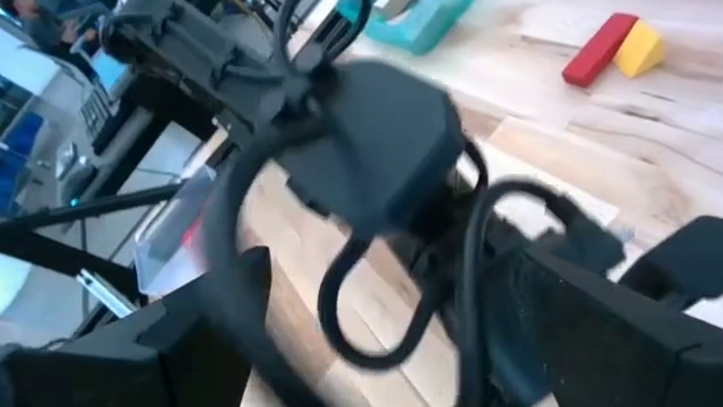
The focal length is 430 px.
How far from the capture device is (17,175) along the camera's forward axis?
4.36 meters

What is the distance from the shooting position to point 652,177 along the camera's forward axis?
336mm

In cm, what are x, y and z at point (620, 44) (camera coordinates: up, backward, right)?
(14.7, -39.3, 23.9)

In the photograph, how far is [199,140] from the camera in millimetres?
1096

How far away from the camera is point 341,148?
161 millimetres

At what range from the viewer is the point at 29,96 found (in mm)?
4382

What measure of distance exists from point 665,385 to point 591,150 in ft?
1.17

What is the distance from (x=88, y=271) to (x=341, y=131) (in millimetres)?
678

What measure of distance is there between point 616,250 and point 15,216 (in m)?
0.73

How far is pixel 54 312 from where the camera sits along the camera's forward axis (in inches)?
116.15

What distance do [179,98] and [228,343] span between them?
1071 millimetres

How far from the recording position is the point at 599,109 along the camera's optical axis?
1.268ft

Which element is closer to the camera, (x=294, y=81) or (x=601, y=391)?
(x=601, y=391)

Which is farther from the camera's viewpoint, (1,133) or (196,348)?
(1,133)

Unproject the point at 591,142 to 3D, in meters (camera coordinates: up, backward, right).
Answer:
(0.053, -0.377, 0.202)

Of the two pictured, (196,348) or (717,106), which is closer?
(196,348)

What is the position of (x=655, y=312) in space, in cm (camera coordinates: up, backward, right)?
(-1.8, -7.1, 4.8)

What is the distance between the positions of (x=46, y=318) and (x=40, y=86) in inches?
100.14

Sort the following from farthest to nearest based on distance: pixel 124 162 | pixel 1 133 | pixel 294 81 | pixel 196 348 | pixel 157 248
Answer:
pixel 1 133
pixel 124 162
pixel 157 248
pixel 294 81
pixel 196 348

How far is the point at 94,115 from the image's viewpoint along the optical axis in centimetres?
118.5

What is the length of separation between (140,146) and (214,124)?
0.599 feet

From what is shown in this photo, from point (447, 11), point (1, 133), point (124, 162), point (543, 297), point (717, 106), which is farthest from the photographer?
point (1, 133)

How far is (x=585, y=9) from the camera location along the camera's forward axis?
446mm
